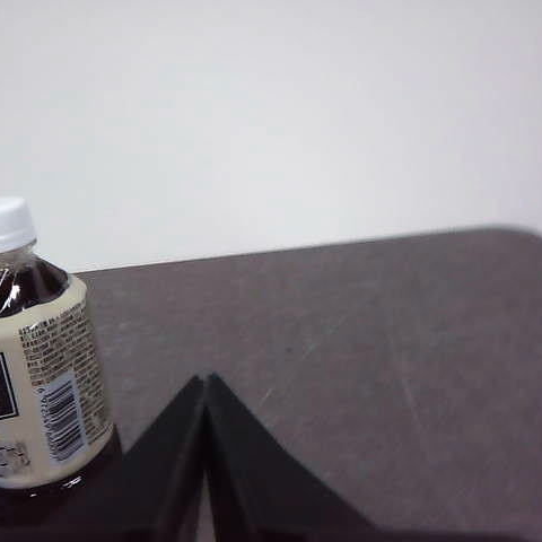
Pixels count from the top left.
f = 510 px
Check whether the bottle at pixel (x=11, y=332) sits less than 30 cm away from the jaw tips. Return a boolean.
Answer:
true
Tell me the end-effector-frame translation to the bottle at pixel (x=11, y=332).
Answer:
left: 8.1 cm, down: 2.9 cm and forward: 8.5 cm
